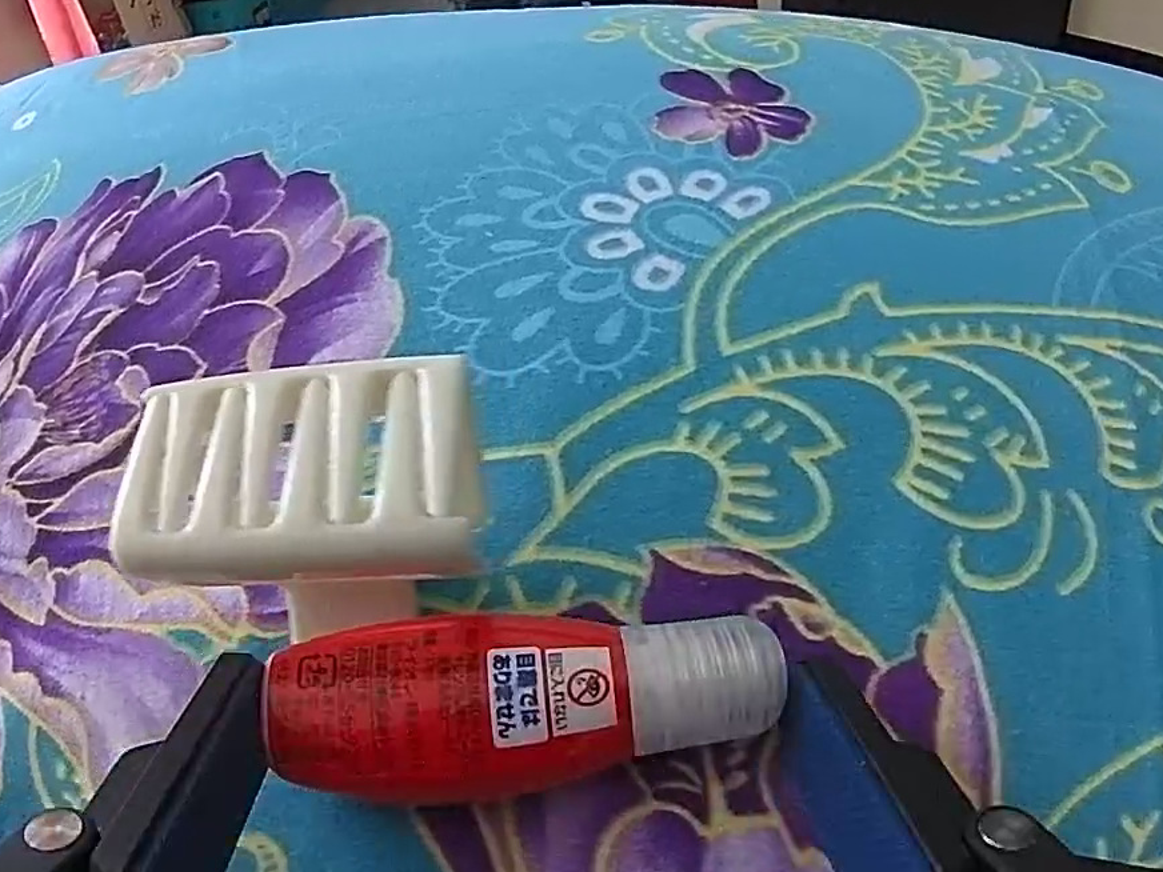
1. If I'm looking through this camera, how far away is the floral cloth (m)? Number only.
0.142
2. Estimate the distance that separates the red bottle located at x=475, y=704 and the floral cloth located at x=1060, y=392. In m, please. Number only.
0.131
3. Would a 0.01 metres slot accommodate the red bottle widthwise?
No
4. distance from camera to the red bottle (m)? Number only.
0.106
